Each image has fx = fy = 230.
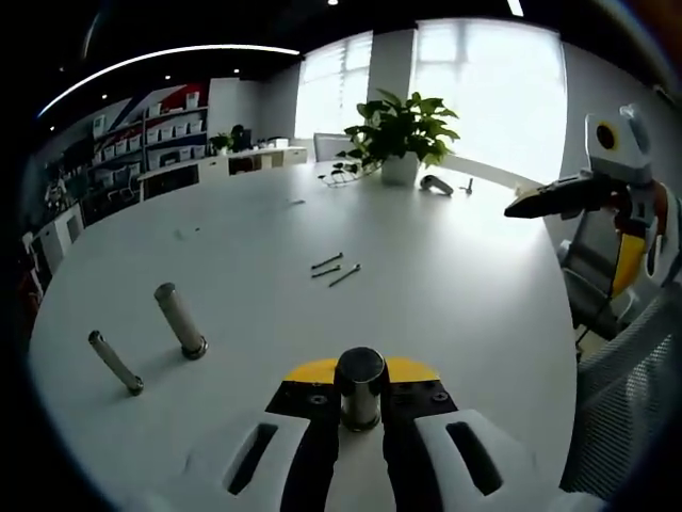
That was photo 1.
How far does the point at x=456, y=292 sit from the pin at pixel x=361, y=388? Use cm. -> 20.2 cm
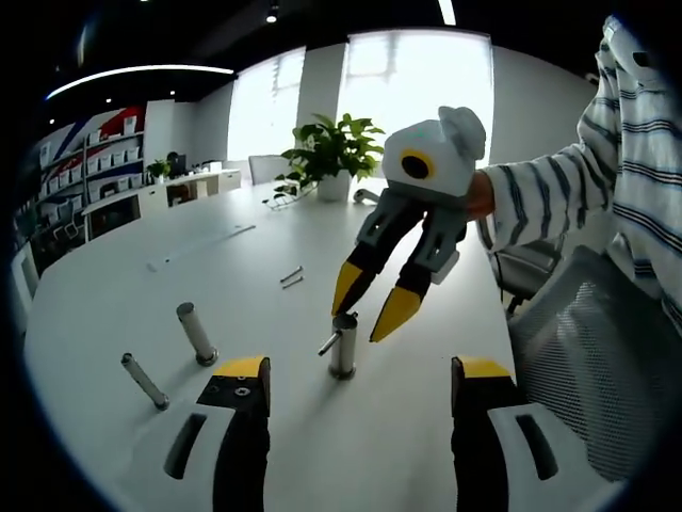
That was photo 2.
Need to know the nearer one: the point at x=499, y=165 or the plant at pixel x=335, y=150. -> The point at x=499, y=165
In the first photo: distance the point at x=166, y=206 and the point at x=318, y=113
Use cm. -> 358.6 cm
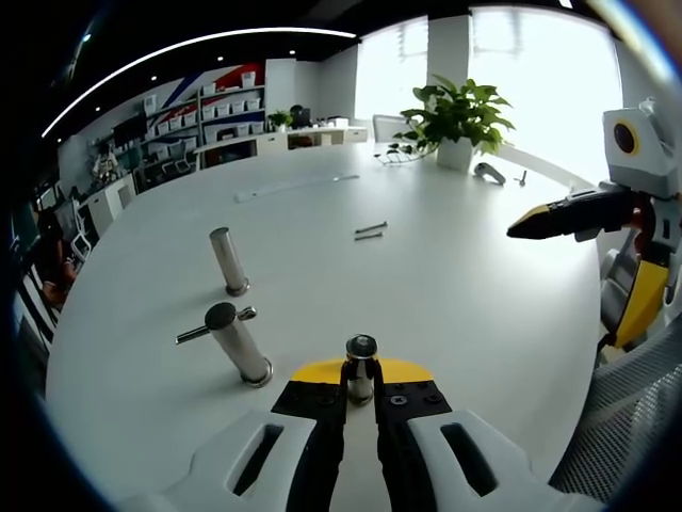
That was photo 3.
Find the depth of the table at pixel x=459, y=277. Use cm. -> 23.0 cm
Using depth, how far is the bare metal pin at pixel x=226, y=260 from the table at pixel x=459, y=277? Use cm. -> 23.4 cm
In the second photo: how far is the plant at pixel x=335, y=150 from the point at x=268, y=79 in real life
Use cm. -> 338.1 cm
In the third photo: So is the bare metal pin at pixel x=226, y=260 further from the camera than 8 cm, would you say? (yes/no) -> Yes
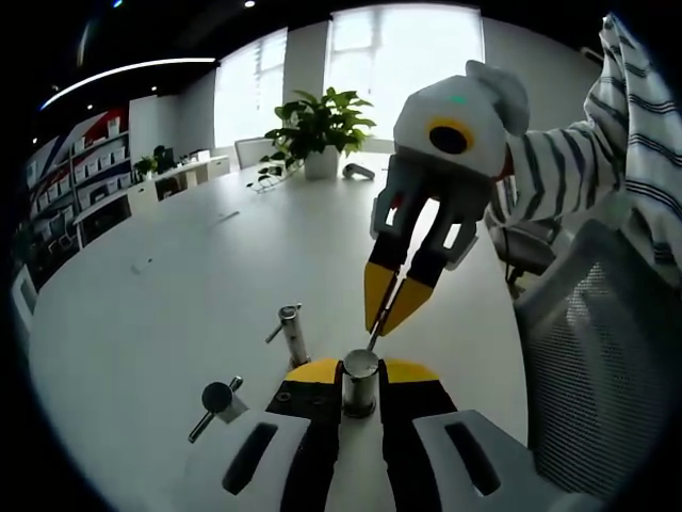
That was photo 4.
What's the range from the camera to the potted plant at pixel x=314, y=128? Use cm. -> 69.5 cm
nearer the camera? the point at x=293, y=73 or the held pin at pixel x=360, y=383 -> The held pin at pixel x=360, y=383
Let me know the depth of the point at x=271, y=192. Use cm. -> 64.1 cm
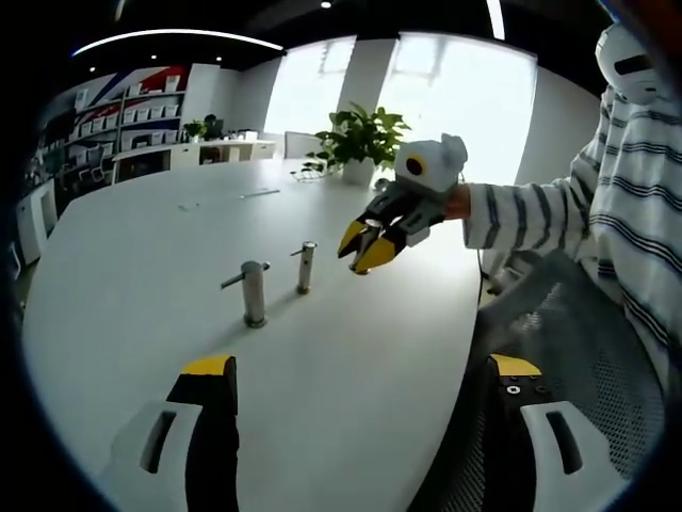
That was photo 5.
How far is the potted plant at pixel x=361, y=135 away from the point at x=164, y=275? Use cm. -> 84.8 cm
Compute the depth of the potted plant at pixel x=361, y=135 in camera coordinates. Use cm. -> 82.2 cm
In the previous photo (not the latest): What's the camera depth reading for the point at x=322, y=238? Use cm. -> 38.0 cm
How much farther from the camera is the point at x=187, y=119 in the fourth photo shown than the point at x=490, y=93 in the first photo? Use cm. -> 156.5 cm
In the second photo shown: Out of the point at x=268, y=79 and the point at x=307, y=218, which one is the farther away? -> The point at x=268, y=79
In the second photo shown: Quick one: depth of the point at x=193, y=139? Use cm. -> 367.4 cm
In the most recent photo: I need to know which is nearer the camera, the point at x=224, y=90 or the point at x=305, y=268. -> The point at x=305, y=268
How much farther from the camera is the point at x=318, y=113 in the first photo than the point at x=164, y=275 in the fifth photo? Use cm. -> 298.6 cm
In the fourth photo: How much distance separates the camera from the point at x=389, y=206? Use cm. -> 15.7 cm
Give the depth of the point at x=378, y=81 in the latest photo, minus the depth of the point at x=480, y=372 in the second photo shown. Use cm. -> 207.3 cm
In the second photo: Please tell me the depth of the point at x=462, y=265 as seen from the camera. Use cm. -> 43.4 cm
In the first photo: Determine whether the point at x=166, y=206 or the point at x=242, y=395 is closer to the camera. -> The point at x=242, y=395
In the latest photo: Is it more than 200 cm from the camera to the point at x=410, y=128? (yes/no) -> No
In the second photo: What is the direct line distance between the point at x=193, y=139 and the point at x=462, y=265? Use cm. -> 592.1 cm
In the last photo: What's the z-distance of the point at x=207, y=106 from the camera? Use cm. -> 329.0 cm
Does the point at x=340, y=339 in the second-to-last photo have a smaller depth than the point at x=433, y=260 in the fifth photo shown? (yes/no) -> Yes
